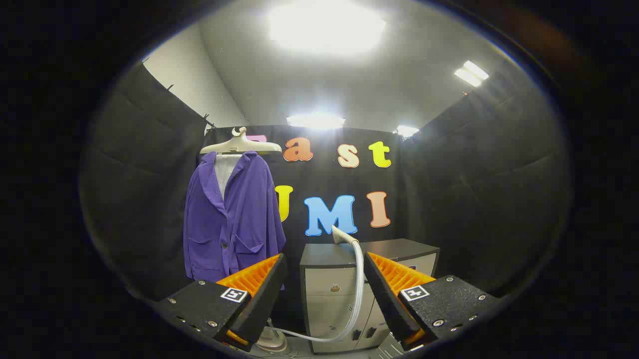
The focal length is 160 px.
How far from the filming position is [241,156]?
21.47 inches

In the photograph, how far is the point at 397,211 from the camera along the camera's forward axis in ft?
3.717

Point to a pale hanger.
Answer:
(241, 144)

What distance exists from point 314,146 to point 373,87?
6.532 feet

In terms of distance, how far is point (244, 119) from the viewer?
3067mm

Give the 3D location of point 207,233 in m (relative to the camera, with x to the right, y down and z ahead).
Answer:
(-0.409, 0.190, 0.443)

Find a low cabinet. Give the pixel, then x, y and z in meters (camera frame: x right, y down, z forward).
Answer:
(319,256), at (-0.019, 0.290, 0.535)

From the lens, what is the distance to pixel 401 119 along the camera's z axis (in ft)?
9.830

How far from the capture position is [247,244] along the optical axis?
45.0 centimetres

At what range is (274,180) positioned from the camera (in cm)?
113.9

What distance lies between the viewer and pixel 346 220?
3.561ft

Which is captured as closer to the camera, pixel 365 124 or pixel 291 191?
pixel 291 191

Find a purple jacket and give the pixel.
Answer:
(232, 219)

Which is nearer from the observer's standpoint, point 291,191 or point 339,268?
point 339,268

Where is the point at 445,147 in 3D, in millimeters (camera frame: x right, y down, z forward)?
(808, -297, 856)

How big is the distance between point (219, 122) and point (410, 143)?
2639mm

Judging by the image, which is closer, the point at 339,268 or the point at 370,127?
the point at 339,268

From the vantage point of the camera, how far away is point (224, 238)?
0.432m

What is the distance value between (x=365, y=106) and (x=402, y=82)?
99.1 cm

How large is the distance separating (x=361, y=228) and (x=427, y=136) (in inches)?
36.98
